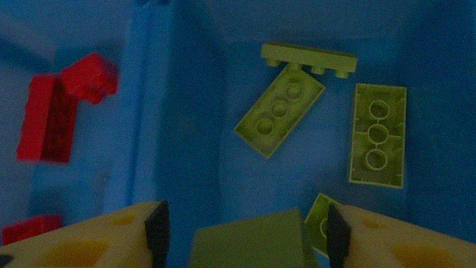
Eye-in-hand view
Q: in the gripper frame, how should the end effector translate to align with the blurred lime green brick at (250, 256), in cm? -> 0.0 cm to the right, 0.4 cm down.
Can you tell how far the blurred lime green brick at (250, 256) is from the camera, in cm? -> 8.8 cm.
